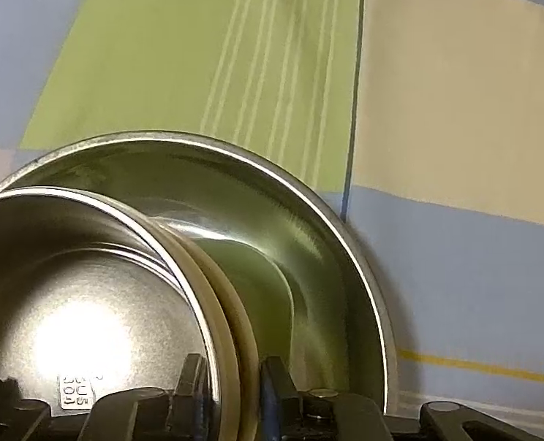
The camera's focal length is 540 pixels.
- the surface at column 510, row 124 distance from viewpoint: 10.0 in
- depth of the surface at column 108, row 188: 9.2 in
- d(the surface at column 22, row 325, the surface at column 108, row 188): 3.5 in
